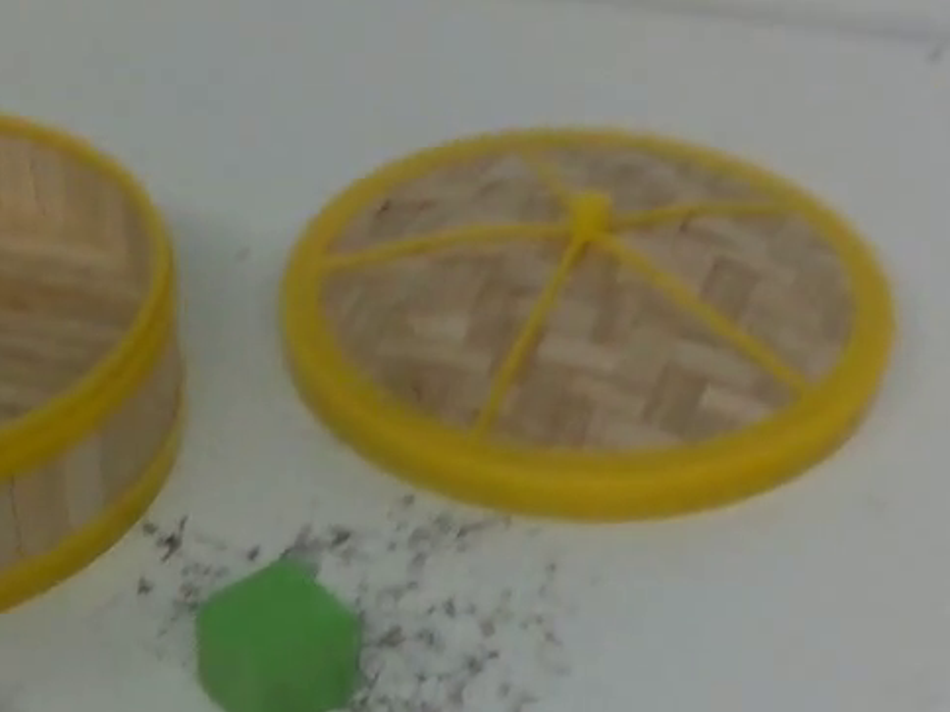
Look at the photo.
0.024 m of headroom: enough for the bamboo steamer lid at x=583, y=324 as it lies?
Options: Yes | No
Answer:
No
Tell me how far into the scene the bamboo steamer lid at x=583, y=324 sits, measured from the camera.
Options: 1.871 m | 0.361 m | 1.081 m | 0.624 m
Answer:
0.624 m
